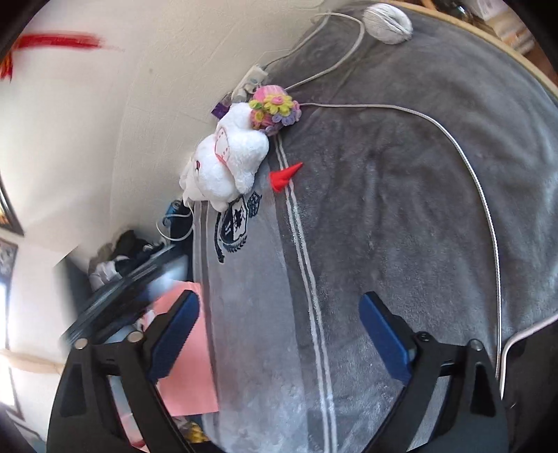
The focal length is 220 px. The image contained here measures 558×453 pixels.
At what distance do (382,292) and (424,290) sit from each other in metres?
0.040

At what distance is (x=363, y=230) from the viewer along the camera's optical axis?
7.89 inches

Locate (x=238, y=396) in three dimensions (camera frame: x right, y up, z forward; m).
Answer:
(-0.070, -0.307, 0.305)

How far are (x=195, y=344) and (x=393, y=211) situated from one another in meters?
0.477

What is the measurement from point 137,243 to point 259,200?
1.006m

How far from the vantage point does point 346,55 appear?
24.8cm

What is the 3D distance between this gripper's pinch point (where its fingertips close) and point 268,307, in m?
0.182

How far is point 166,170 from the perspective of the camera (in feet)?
2.456

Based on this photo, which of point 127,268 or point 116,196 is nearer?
point 127,268

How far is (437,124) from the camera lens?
0.142 metres

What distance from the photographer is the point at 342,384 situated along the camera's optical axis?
172 mm

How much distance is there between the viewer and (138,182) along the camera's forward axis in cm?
75.2

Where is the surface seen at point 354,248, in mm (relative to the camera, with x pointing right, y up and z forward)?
(78, -18, 205)

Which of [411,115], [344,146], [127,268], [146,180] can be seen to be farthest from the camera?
[146,180]

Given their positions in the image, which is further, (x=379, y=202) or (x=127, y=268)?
(x=127, y=268)

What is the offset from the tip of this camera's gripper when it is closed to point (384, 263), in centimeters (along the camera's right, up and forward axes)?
(9.7, 0.6, 4.7)

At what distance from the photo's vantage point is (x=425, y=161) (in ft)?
0.502

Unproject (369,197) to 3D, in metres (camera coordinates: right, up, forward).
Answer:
(0.095, 0.033, 0.201)

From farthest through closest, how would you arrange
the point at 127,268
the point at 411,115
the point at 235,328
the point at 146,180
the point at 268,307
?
1. the point at 146,180
2. the point at 127,268
3. the point at 235,328
4. the point at 268,307
5. the point at 411,115

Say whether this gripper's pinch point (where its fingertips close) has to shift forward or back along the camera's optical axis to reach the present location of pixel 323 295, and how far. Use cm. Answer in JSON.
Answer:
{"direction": "forward", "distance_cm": 9.4}

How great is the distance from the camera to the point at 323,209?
0.249 meters

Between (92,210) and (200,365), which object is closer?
(200,365)

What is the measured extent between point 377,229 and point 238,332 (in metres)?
0.287

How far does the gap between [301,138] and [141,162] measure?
67.8 centimetres

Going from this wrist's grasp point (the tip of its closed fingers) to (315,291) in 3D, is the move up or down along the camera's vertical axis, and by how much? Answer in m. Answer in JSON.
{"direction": "down", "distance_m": 0.033}

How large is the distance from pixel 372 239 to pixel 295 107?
249 millimetres

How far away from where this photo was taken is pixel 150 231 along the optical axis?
1044 millimetres
